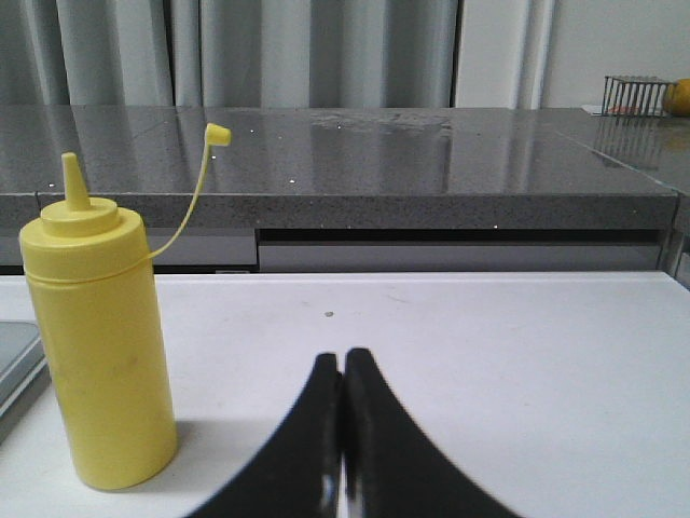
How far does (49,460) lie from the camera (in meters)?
0.35

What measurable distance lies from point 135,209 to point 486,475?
43.4 centimetres

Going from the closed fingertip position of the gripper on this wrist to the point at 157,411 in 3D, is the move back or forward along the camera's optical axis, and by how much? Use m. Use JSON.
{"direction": "forward", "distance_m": 0.210}

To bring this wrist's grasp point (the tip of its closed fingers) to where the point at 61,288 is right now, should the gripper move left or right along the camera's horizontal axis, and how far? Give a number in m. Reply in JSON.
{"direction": "left", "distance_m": 0.145}

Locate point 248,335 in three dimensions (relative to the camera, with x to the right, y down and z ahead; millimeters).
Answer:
(-85, 81, 486)

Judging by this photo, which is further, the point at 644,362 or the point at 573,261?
the point at 573,261

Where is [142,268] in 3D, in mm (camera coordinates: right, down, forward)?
(-109, 12, 293)

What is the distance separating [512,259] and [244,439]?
375 millimetres

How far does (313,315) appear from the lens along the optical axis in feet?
1.70

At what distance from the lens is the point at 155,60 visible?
108.5 centimetres

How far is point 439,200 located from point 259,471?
0.51 metres

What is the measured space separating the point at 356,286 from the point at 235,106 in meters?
0.72

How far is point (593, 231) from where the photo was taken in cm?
60.8

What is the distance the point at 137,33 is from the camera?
3.508 ft

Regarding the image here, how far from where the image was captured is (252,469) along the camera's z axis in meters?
0.07

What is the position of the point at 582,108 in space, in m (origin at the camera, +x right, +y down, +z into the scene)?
(0.507, -0.290, 1.125)

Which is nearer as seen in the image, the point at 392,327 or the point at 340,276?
the point at 392,327

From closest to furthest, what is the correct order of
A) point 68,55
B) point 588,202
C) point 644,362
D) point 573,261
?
point 644,362, point 588,202, point 573,261, point 68,55

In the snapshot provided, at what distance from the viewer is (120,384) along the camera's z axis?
0.30 metres

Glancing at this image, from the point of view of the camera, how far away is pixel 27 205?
1.875ft

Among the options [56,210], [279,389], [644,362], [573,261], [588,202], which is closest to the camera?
[56,210]

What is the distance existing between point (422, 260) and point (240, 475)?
547mm

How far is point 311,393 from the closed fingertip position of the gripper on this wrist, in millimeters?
26

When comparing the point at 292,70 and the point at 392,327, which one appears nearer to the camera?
the point at 392,327

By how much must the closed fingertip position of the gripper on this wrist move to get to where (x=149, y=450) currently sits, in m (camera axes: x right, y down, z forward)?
(-0.120, 0.092, 0.210)

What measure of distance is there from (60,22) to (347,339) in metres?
0.96

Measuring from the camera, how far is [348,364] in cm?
10.6
